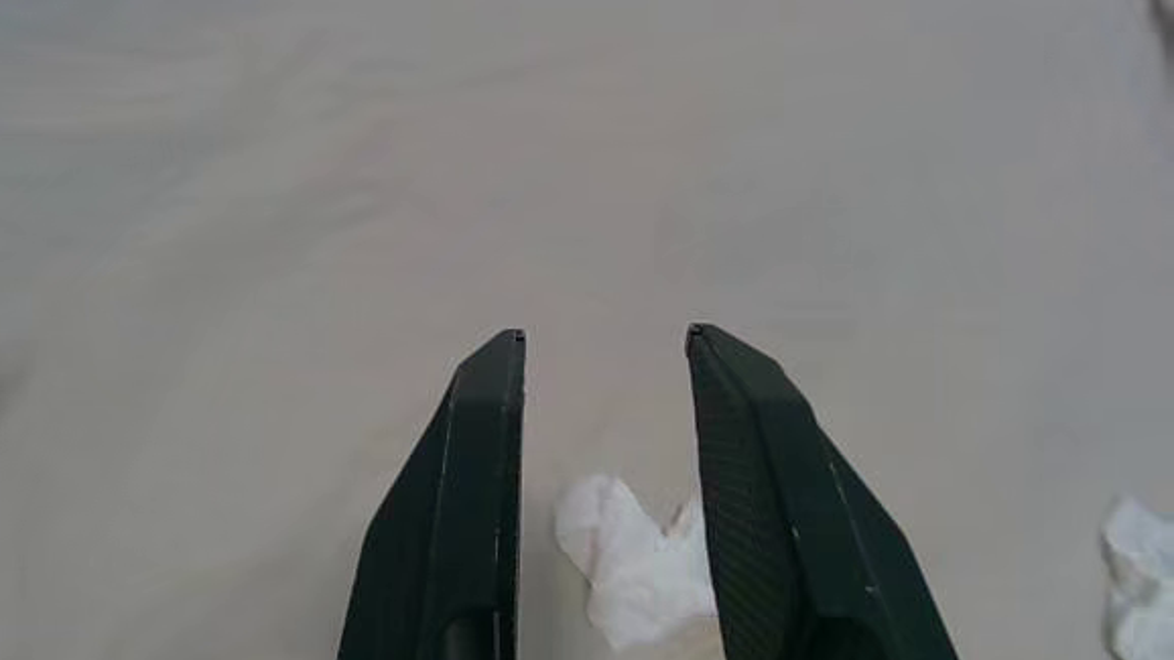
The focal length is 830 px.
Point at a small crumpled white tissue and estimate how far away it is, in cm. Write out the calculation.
Position in the image: (636, 561)
Edge pixels: (618, 477), (656, 642)
Span in pixels = sqrt((656 - 618)^2 + (642 - 477)^2) = 169 px
True span: about 5.4 cm
Distance = focal length * true span / span in pixels = 830 * 5.4 / 169 = 26.5 cm
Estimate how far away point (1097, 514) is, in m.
0.289
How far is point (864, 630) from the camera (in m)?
0.065
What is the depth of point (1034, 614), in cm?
26.7
